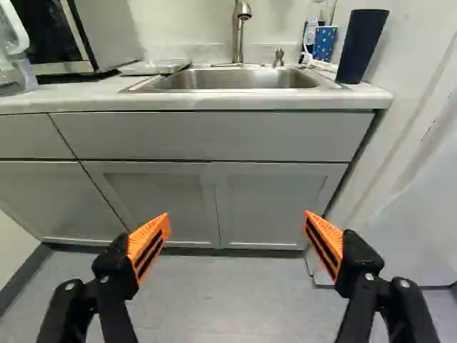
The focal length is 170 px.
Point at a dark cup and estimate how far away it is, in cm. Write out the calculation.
Location: (362, 47)
Edges: (344, 42), (374, 49)
Size in the image = sqrt((374 - 344)**2 + (49 - 42)**2) = 31 px
True size ~ 7.9 cm
Depth = focal length * true size / size in the image = 170 * 7.9 / 31 = 43.3 cm
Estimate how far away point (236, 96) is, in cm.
43.6
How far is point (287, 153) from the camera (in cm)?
53.4
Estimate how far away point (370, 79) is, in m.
0.505
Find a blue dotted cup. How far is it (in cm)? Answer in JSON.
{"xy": [325, 43], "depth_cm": 69.6}
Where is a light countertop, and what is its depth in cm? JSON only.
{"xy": [65, 98], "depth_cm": 45.6}
